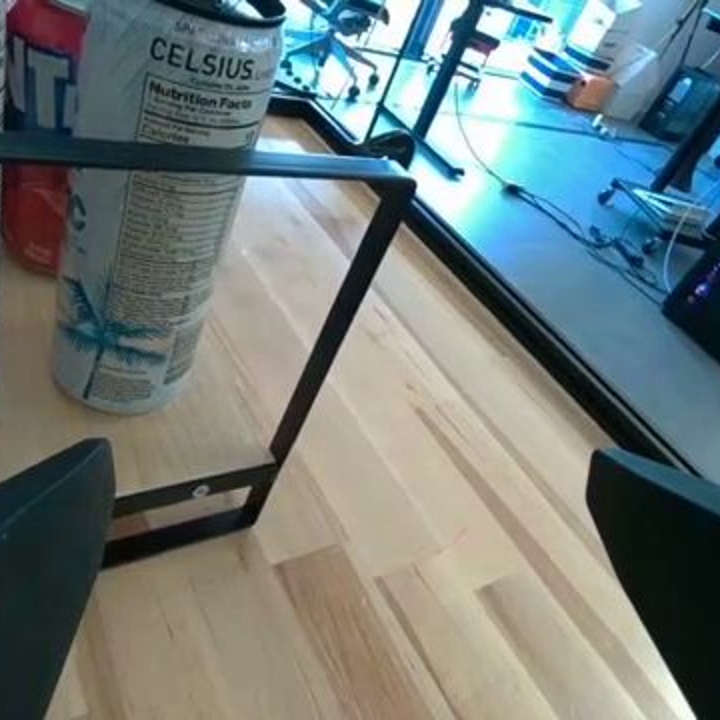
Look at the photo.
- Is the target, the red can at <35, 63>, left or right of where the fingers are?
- Left.
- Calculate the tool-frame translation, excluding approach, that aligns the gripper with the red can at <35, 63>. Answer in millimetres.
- 116mm to the left / 76mm up.
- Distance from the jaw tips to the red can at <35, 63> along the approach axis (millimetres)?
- Roughly 179mm.
